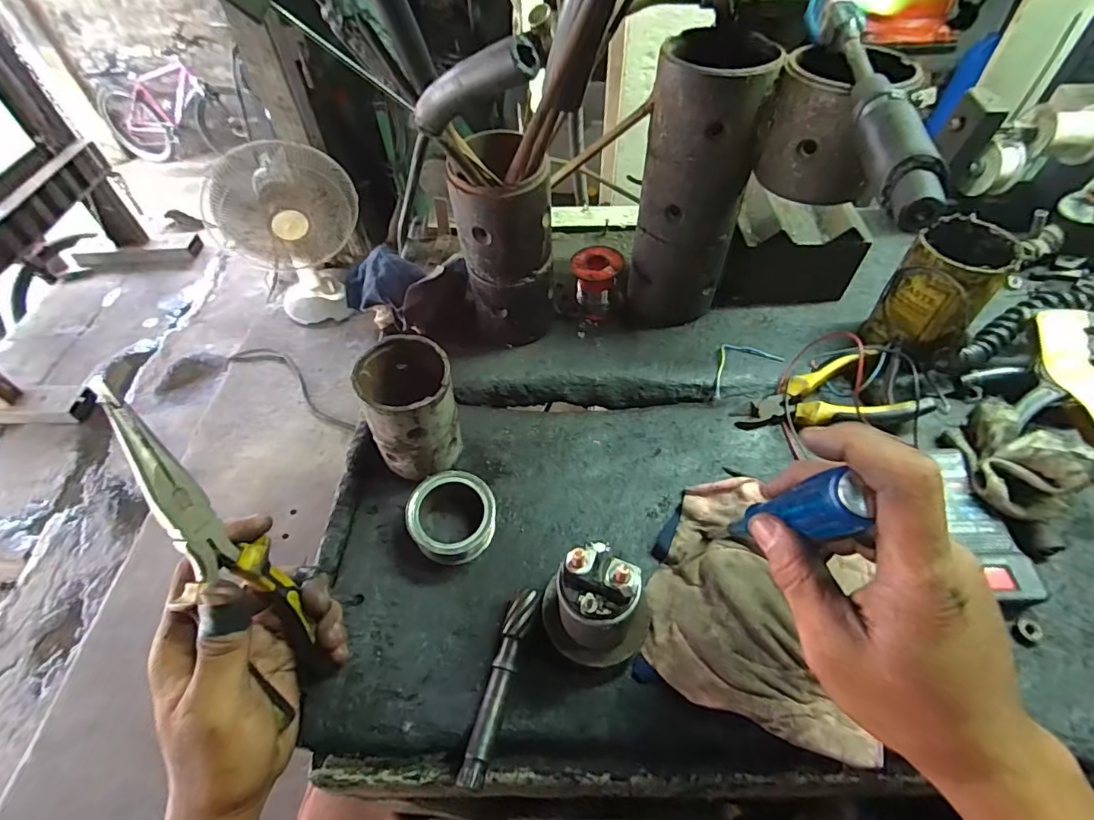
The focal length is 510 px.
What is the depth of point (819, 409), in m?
0.43
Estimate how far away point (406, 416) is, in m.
0.36
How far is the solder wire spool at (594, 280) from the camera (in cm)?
52.2
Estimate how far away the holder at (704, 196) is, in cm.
46.2
